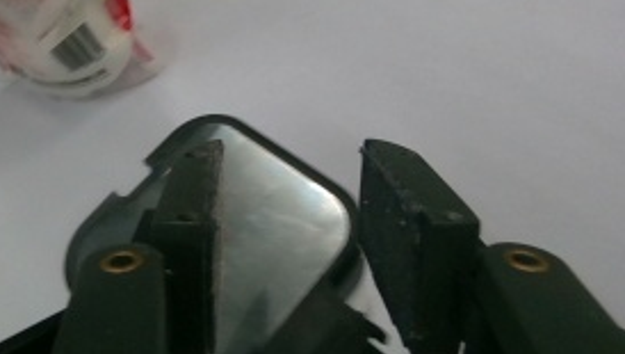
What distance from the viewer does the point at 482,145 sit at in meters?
0.24

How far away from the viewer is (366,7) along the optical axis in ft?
0.97

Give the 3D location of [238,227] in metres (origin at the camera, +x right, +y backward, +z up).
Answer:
(-0.022, -0.146, -0.015)

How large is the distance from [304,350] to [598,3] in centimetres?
24.9

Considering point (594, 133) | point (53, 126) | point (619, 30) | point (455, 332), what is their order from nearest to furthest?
point (455, 332) < point (594, 133) < point (619, 30) < point (53, 126)

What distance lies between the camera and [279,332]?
129 millimetres

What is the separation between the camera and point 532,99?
25.0cm

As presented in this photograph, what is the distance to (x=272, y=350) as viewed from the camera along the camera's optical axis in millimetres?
127

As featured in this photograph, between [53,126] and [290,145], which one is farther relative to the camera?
[53,126]

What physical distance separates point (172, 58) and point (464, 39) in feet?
0.56

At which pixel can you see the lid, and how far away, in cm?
[281, 211], 14.6 cm

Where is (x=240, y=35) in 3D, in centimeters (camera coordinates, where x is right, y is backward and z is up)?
(-4.5, -30.2, 8.8)

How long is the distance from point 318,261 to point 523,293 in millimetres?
75

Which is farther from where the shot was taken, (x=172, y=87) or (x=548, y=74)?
(x=172, y=87)

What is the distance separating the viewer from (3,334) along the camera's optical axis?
0.750 feet

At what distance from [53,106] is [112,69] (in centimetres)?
6.1

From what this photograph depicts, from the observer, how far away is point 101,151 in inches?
10.80

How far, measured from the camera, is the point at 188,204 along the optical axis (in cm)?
8.0
